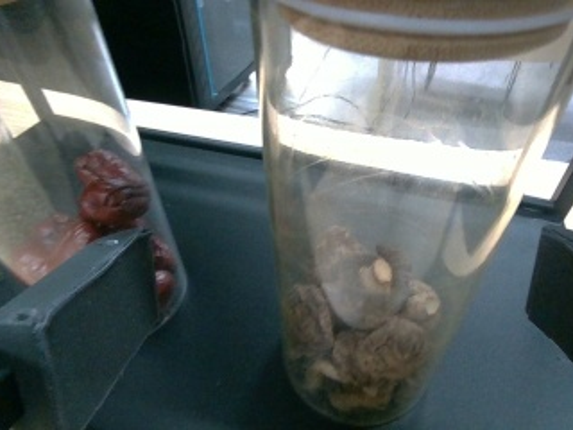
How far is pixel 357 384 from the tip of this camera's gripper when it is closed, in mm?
55

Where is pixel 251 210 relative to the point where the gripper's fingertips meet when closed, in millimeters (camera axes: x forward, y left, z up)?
(131, 36, 9)

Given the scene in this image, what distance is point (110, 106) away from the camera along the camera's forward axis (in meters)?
0.133

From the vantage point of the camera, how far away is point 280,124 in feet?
0.272

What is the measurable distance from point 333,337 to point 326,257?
0.034 metres

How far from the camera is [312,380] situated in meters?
0.143

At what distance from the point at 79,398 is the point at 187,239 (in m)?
0.166

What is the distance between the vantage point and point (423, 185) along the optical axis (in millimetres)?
78

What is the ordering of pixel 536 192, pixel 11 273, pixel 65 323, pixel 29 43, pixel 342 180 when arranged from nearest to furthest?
pixel 65 323
pixel 342 180
pixel 29 43
pixel 11 273
pixel 536 192

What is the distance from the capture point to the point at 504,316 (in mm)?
181

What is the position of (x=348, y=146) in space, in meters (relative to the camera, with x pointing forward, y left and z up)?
(0.076, -0.012, 0.013)

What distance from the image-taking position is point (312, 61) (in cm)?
6.8

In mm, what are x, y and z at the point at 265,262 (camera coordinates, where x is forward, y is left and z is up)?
(212, 11, -26)

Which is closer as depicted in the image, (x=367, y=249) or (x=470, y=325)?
(x=367, y=249)

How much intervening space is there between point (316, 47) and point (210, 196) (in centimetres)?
19.6

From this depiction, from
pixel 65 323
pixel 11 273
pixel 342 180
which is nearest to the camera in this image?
pixel 65 323

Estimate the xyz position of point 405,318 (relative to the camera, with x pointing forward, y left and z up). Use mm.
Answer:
(108, -34, -29)

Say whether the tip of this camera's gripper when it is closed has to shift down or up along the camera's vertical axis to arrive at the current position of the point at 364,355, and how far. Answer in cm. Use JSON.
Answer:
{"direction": "down", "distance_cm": 3.8}

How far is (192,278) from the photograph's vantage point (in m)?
0.206

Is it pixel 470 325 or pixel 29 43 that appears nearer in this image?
pixel 29 43

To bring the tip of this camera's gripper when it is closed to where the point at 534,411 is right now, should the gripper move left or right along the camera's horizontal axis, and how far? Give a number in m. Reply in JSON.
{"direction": "right", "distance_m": 0.084}

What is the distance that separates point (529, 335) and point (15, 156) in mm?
213

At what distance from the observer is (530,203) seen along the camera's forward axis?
0.231m

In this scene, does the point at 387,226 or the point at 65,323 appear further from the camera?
the point at 387,226

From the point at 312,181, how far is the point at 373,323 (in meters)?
0.049

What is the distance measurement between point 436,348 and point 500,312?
0.249 ft

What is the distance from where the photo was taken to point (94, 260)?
72mm
